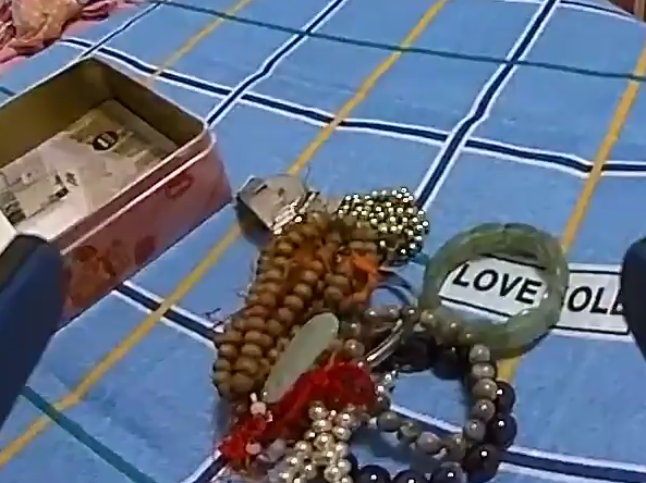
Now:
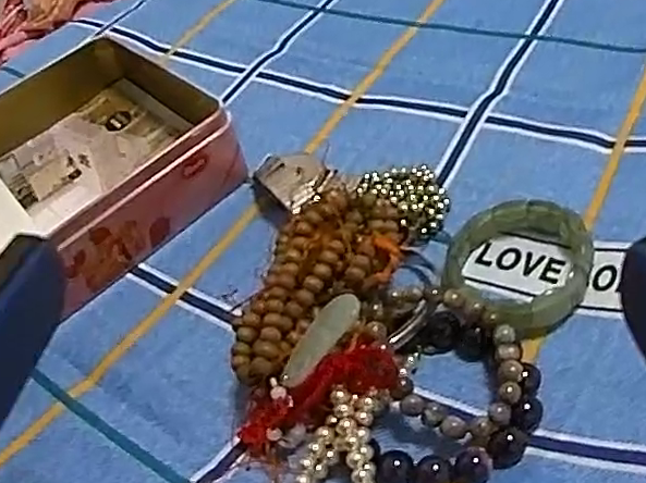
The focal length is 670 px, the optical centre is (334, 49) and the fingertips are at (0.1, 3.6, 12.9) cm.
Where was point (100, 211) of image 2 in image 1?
[87, 229]
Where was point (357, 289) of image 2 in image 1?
[336, 309]
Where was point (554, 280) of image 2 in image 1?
[530, 300]
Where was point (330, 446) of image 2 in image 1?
[309, 460]
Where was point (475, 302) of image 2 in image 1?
[451, 322]
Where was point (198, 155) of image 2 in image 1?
[183, 175]
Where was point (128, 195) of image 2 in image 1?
[113, 213]
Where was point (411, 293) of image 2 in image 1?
[388, 312]
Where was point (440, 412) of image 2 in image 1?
[416, 429]
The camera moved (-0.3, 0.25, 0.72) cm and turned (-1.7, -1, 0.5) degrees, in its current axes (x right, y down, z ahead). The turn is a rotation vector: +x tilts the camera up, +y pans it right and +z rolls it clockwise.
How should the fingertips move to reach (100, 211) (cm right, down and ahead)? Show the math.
In image 1: (87, 229)
Lens distortion: too large to triangulate
Depth ≈ 29.5 cm
Right of the camera ≈ -11.0 cm
Down from the camera ≈ 7.6 cm
Offset = (right, down, depth) - fingertips = (-11.0, 7.6, 29.5) - (0.1, 3.6, 12.9) = (-11.1, 4.0, 16.6) cm
Between the fingers? no
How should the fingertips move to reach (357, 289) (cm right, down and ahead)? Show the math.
In image 1: (336, 309)
Lens distortion: too large to triangulate
Depth ≈ 25.0 cm
Right of the camera ≈ 0.9 cm
Down from the camera ≈ 9.4 cm
Offset = (right, down, depth) - fingertips = (0.9, 9.4, 25.0) - (0.1, 3.6, 12.9) = (0.8, 5.8, 12.1) cm
Between the fingers? no
